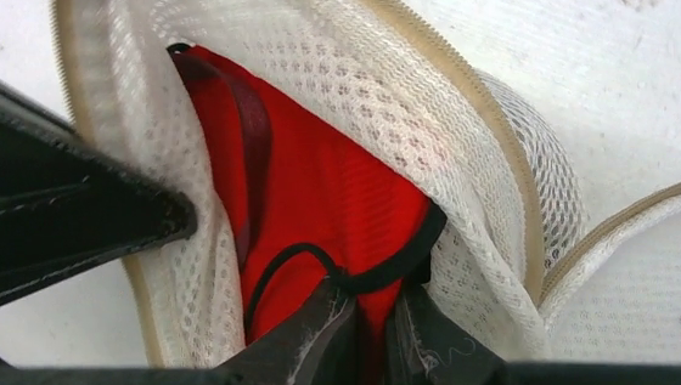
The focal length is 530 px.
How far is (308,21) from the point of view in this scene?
126 millimetres

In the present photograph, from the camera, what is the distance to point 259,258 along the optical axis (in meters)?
0.18

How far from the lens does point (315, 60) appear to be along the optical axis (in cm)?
12.7

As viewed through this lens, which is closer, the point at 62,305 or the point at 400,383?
the point at 400,383

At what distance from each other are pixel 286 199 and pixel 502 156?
7.4cm

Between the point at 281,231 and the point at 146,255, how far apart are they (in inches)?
1.83

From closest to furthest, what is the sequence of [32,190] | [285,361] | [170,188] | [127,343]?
1. [285,361]
2. [32,190]
3. [170,188]
4. [127,343]

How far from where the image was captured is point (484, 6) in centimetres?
25.4

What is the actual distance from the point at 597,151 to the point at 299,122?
14.1cm

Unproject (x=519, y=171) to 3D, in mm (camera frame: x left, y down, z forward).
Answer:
(-45, -5, 128)

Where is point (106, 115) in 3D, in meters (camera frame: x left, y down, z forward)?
(0.069, -0.023, 0.162)

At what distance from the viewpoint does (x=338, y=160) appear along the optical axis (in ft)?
0.47

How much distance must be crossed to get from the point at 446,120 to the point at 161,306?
4.73 inches

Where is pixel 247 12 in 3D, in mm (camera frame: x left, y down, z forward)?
(23, -45, 136)

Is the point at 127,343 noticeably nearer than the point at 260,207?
No

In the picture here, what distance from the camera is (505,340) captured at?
13.5 centimetres

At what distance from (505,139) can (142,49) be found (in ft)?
0.34

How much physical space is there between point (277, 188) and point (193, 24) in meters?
0.06

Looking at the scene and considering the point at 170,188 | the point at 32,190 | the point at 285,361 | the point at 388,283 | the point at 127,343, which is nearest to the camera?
the point at 285,361

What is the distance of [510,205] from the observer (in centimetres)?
12.9

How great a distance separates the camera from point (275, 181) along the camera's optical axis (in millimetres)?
174

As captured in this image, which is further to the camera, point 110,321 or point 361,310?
point 110,321

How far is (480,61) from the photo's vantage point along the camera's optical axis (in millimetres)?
248
